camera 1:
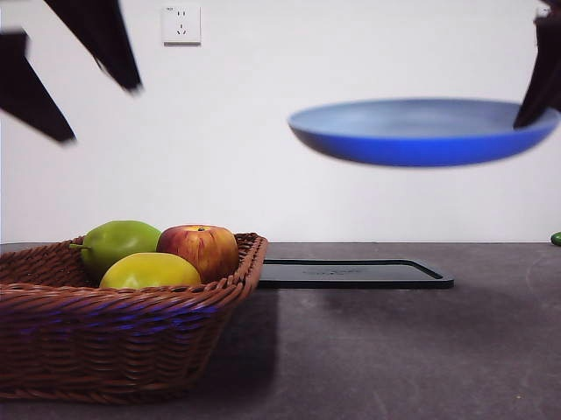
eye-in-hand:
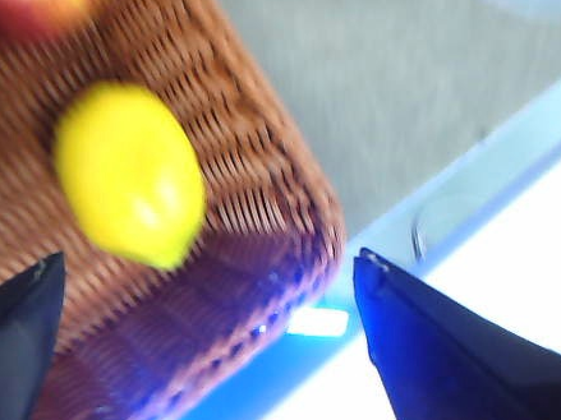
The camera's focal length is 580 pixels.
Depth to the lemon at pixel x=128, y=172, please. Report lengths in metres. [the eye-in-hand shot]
0.224 metres
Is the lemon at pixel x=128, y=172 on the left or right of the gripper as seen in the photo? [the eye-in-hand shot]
left
